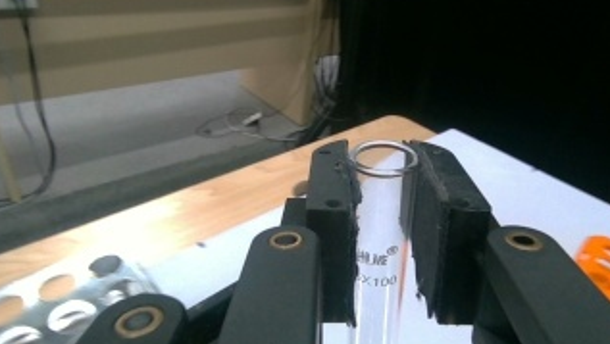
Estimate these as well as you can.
Where along the depth axis is the metal rack @ (20, 318), counting from the camera? Round it. 0.2 metres
Of the two, point (291, 116) and point (368, 97), which is closest to the camera? point (368, 97)
Let me know the depth of point (412, 33). Round it. 1.4 metres
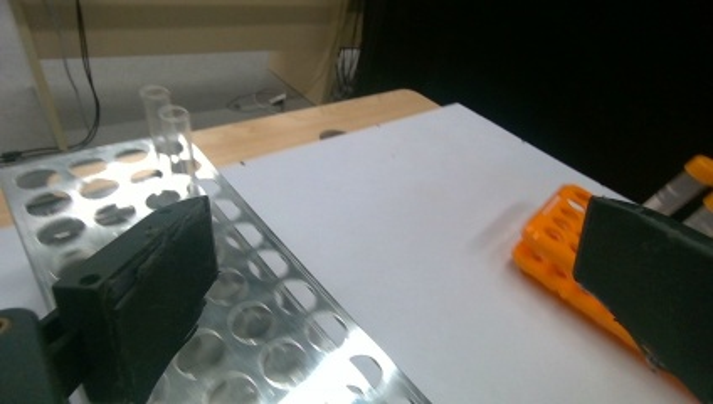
Where along the depth axis is the orange rack @ (555, 253), counting from the camera? Round it. 0.3 metres
Of the two, point (587, 93) and point (301, 335), which is closest to the camera? point (301, 335)
Let me know the depth of point (251, 275). Round it. 0.2 metres
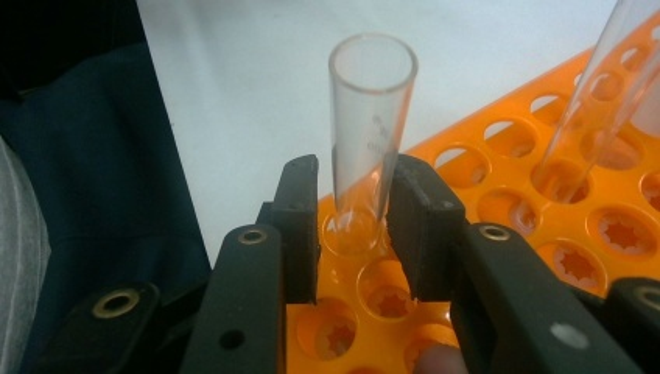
Where along the depth axis is the orange tube rack @ (508, 197), counting from the camera? Round it. 0.1 metres
Of the two, point (502, 243) and point (112, 198), which is closest to the camera? point (502, 243)
Let me know the depth of point (210, 243). Round it. 0.2 metres
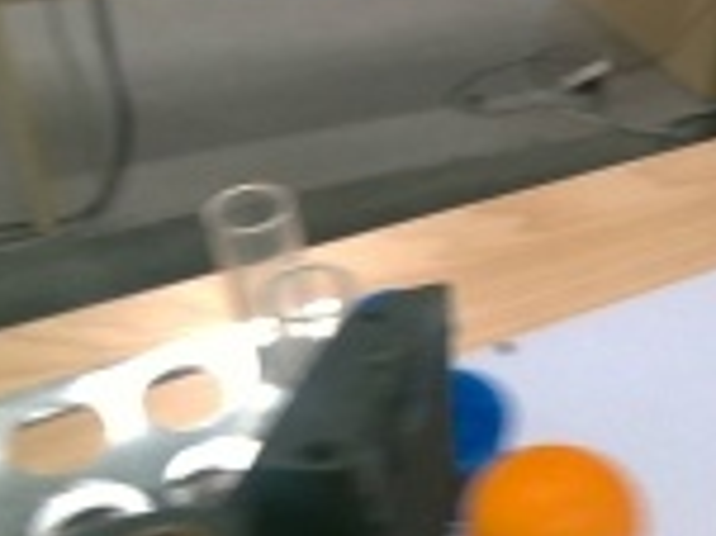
Where along the depth axis is point (2, 97), counting from the camera? Round it. 1.5 metres
Of the two, point (120, 490) and point (538, 206), which is closest to the camera? point (120, 490)
Let me know the depth of point (713, 268). Round it. 0.4 metres
